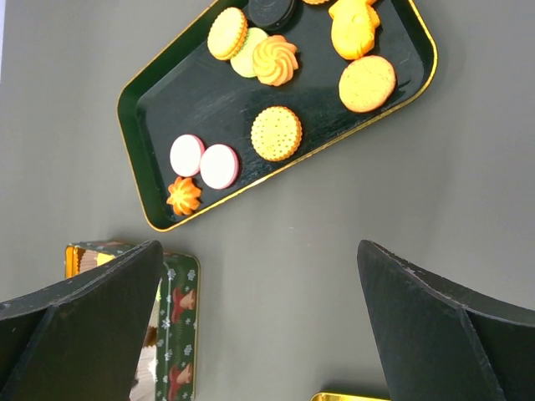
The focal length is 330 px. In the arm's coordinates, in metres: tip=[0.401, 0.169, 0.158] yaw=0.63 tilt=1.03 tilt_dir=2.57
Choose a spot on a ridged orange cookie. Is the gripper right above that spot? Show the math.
Ridged orange cookie: pixel (227, 33)
Spot straight below the gripper: (348, 235)
Gap right in the picture ≈ -0.106 m
Gap up in the picture ≈ 0.190 m
Picture right, in the arm's axes = (cos(yaw), sin(yaw)) = (cos(0.63), sin(0.63)) = (0.808, 0.589)
Picture up, in the arm's axes = (-sin(yaw), cos(yaw)) = (-0.589, 0.808)
Move = gap right · picture right + gap up · picture up = -0.106 · (0.808, 0.589) + 0.190 · (-0.589, 0.808) = (-0.198, 0.091) m
Goal = tip + move = (0.401, 0.169) + (-0.198, 0.091) = (0.203, 0.260) m
Distance to move = √((-0.198)² + 0.091²) = 0.218 m
Lined up (within 0.02 m)? 0.218 ≥ 0.02, so no
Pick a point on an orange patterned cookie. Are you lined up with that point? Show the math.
Orange patterned cookie: pixel (273, 54)
Spot straight below the gripper: (348, 235)
Gap right in the picture ≈ -0.056 m
Gap up in the picture ≈ 0.156 m
Picture right, in the arm's axes = (cos(yaw), sin(yaw)) = (cos(0.63), sin(0.63)) = (0.808, 0.589)
Picture up, in the arm's axes = (-sin(yaw), cos(yaw)) = (-0.589, 0.808)
Move = gap right · picture right + gap up · picture up = -0.056 · (0.808, 0.589) + 0.156 · (-0.589, 0.808) = (-0.137, 0.093) m
Goal = tip + move = (0.401, 0.169) + (-0.137, 0.093) = (0.264, 0.262) m
Distance to move = √((-0.137)² + 0.093²) = 0.166 m
Lined up (within 0.02 m)? 0.166 ≥ 0.02, so no
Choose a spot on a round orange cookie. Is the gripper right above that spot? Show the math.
Round orange cookie: pixel (366, 83)
Spot straight below the gripper: (348, 235)
Gap right in the picture ≈ 0.021 m
Gap up in the picture ≈ 0.118 m
Picture right, in the arm's axes = (cos(yaw), sin(yaw)) = (cos(0.63), sin(0.63)) = (0.808, 0.589)
Picture up, in the arm's axes = (-sin(yaw), cos(yaw)) = (-0.589, 0.808)
Move = gap right · picture right + gap up · picture up = 0.021 · (0.808, 0.589) + 0.118 · (-0.589, 0.808) = (-0.053, 0.108) m
Goal = tip + move = (0.401, 0.169) + (-0.053, 0.108) = (0.348, 0.277) m
Distance to move = √((-0.053)² + 0.108²) = 0.120 m
Lined up (within 0.02 m)? 0.120 ≥ 0.02, so no
